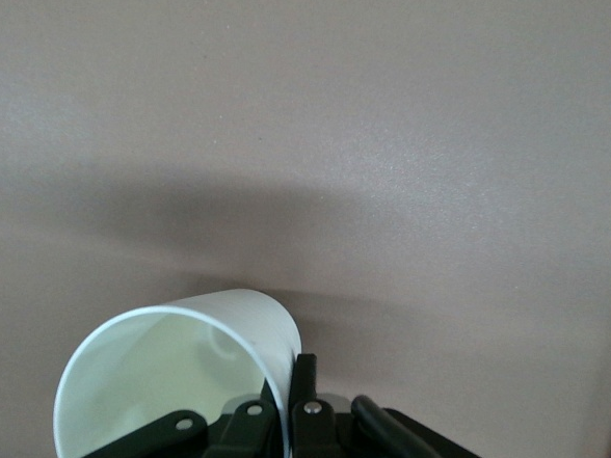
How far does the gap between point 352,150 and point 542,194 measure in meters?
0.10

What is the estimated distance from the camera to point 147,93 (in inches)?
7.99

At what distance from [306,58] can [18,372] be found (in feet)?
0.73

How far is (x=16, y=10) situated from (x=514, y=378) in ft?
1.04

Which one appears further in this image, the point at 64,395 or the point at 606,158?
the point at 606,158

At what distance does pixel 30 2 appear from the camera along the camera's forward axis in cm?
20.1

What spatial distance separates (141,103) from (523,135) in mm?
193

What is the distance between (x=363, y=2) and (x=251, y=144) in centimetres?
8.9

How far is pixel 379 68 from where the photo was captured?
0.652 ft

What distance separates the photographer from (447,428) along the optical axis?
0.692 ft

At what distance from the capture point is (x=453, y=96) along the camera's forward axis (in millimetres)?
199

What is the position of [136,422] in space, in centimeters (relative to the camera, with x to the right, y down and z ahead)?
(-7.0, 8.1, 16.7)

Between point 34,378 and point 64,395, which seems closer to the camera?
point 64,395

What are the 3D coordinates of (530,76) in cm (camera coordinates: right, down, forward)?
(11.2, -7.6, 19.7)

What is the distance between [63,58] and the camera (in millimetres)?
203

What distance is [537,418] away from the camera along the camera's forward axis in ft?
0.69

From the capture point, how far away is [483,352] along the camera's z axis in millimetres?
207

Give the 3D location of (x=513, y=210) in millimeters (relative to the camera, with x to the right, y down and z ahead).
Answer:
(106, -10, 202)

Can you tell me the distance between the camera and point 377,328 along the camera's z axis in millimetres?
208

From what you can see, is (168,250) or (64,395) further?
(168,250)

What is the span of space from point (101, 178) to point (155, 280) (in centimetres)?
6.0
